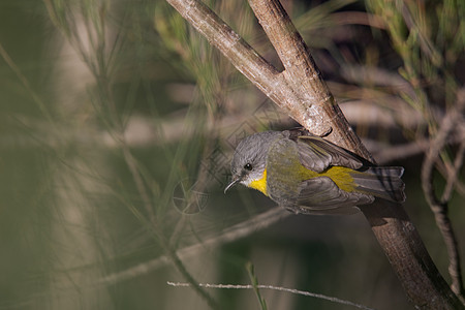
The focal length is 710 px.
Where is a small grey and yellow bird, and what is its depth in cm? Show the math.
Pixel: (311, 173)
Edges: (233, 158), (402, 191)
Size in the image = sqrt((402 - 233)^2 + (191 - 158)^2) = 172 px
Real size: about 12.3 cm
Distance = focal length * real size / size in the image = 710 * 12.3 / 172 = 50.8 cm
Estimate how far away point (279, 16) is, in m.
0.45
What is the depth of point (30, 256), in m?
0.63
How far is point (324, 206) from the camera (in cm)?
49.5
